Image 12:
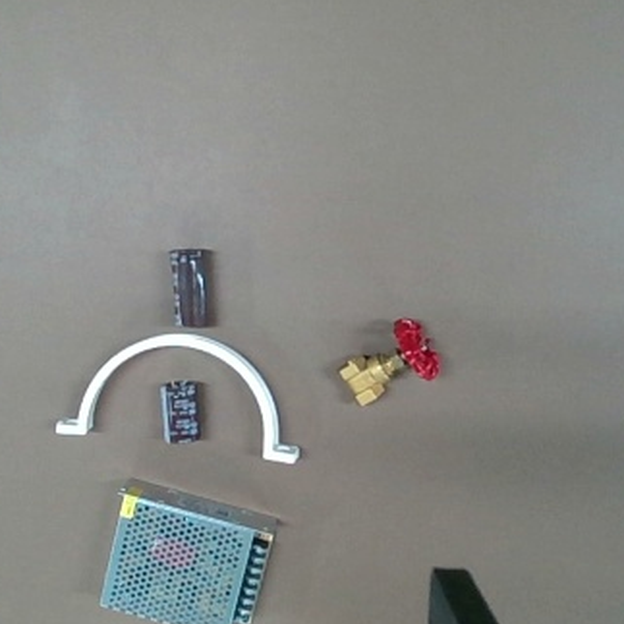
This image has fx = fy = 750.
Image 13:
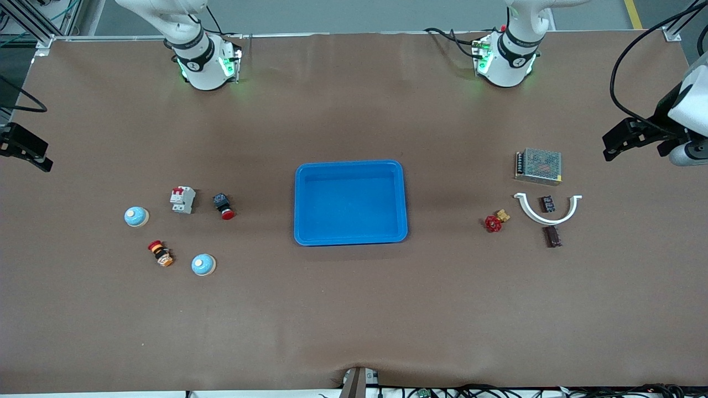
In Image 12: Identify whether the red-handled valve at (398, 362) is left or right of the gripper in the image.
right
